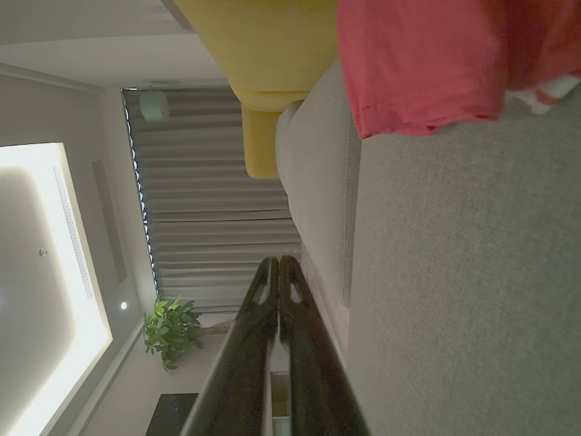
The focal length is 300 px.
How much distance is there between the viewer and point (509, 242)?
0.142 meters

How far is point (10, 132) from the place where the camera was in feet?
7.007

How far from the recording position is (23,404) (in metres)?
2.196

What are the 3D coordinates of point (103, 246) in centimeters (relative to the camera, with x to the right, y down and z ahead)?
(-218.9, 33.3, 335.6)

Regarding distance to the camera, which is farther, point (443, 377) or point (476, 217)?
point (443, 377)

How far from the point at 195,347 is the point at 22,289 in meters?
1.899

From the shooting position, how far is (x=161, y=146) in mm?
3593

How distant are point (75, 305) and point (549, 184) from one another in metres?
3.830

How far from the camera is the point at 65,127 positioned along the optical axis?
277.6 cm

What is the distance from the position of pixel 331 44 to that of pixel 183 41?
1.412m

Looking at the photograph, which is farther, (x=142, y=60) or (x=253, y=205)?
(x=253, y=205)

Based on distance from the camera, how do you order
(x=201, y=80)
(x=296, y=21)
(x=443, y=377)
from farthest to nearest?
(x=201, y=80) → (x=296, y=21) → (x=443, y=377)

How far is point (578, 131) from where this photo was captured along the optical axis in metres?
0.113

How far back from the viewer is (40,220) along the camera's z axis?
2585 millimetres

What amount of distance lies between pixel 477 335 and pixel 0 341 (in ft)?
10.328

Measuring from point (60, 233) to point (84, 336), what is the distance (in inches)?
46.63

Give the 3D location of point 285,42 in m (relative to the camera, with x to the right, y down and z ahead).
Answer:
(-0.012, -0.373, 0.658)

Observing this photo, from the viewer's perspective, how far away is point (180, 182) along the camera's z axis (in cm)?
372.2

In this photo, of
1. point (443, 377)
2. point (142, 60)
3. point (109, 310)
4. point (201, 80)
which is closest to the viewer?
point (443, 377)

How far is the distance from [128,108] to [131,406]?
127.13 inches

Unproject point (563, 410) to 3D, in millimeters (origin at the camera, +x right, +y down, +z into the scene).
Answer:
(110, 77, 112)

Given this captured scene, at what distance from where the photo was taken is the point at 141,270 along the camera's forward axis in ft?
13.013

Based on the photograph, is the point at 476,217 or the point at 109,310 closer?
the point at 476,217
